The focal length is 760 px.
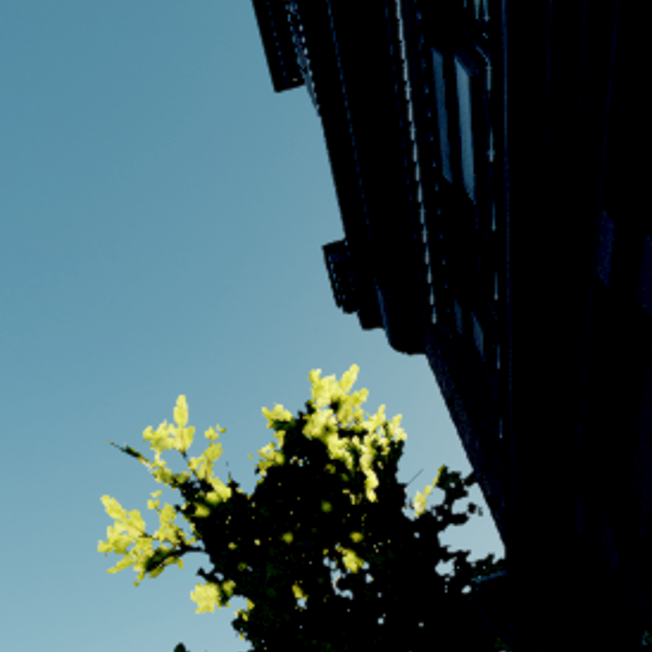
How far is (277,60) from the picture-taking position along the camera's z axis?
13.8 meters

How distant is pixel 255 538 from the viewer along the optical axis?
975cm

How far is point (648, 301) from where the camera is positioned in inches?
96.4

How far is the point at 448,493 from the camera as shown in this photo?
1137 centimetres

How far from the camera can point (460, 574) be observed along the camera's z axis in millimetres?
8627

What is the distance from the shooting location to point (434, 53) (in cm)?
483

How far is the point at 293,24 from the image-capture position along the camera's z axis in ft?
40.9

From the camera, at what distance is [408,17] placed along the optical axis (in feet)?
16.4

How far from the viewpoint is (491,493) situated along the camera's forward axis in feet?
18.8

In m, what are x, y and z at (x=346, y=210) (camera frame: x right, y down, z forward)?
(0.24, -0.97, 7.54)
